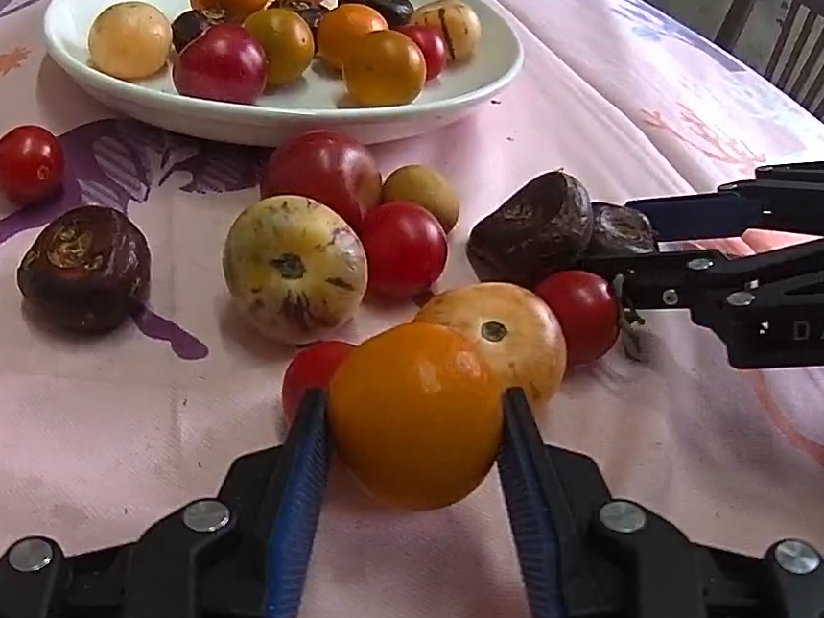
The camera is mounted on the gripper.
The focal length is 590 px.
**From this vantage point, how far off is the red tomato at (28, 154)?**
17.8 cm or so.

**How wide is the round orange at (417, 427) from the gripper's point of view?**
I'd estimate 3.2 cm.

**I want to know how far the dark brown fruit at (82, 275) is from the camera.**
Looks like 14.8 cm.

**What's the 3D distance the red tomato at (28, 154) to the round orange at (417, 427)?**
Best guess: 17.3 cm.

